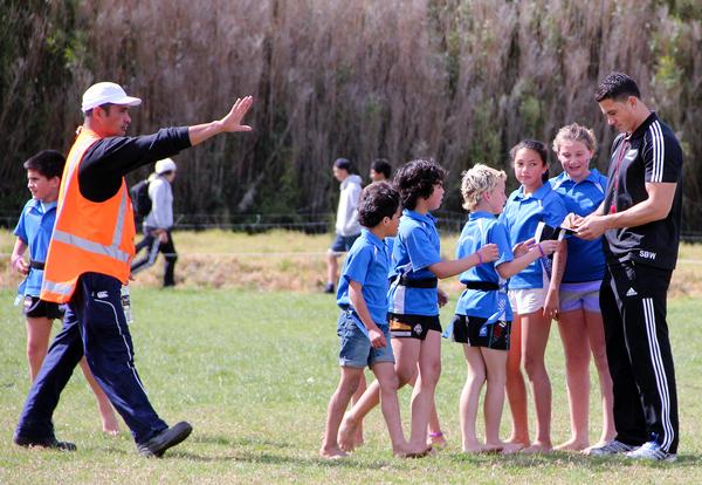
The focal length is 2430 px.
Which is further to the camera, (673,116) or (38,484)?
(673,116)

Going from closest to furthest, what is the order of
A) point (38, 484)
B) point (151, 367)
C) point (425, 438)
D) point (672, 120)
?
point (38, 484), point (425, 438), point (151, 367), point (672, 120)

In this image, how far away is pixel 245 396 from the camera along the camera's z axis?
2108 centimetres

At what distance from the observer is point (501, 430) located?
1856 centimetres

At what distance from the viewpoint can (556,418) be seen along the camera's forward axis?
19578 millimetres

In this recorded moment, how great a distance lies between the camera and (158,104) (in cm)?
4734

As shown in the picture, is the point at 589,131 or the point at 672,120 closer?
the point at 589,131

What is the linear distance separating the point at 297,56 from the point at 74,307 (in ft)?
113

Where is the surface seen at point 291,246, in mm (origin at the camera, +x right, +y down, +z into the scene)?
(-1045, 72, 42969)

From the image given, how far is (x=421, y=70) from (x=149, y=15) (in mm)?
5802

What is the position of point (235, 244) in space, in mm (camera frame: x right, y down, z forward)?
(-2034, 31, 42875)

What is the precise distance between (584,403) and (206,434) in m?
2.82

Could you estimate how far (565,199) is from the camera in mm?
16187

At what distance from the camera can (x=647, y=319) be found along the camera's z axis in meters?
14.6

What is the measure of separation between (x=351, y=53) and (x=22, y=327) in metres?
21.0

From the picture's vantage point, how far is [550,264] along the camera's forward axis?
16.2 m

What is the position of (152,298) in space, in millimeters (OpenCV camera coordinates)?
(-2885, 808, 35344)

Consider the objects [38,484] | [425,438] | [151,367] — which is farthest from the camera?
[151,367]

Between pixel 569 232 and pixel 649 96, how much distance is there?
33.9m

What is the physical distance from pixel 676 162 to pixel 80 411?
22.5 feet

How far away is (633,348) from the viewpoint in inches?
579

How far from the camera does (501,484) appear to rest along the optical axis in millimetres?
12937

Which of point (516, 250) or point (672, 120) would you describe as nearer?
point (516, 250)
